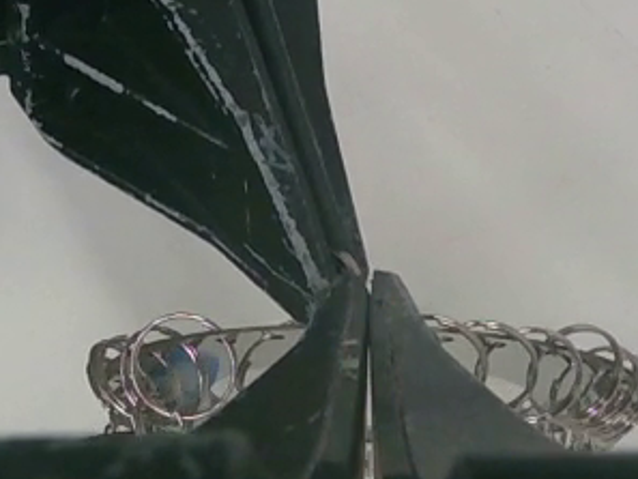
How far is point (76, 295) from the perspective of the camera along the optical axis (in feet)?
1.35

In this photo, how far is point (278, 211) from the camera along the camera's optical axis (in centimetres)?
15.5

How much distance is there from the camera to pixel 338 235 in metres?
0.16

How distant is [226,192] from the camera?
16.8 cm

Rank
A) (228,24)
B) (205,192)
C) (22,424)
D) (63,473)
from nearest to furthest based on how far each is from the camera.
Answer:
(63,473) → (228,24) → (205,192) → (22,424)

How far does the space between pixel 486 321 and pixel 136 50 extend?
26.7 cm

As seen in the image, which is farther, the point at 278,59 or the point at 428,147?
the point at 428,147

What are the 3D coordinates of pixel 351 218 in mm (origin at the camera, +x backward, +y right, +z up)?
(-159, 6, 4)

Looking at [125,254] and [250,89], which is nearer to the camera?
[250,89]

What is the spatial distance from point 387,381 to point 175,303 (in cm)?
31.8

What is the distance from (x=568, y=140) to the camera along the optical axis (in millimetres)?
456

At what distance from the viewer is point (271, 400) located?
91 millimetres

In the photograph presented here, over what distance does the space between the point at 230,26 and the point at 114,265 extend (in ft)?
0.95

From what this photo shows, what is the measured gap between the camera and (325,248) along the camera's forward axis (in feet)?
0.51

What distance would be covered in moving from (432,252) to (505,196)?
0.174 ft

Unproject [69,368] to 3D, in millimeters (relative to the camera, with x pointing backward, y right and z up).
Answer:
(-391, -112, -58)

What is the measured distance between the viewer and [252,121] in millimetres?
150

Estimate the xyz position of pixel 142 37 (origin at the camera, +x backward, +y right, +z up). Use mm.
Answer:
(-169, -35, 41)

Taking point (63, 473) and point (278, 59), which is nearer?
point (63, 473)

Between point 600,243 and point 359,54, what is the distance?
178mm

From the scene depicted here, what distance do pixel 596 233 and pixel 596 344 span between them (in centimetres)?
6.4

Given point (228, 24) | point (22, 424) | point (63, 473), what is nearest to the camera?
point (63, 473)

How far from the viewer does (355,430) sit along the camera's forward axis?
0.281 feet
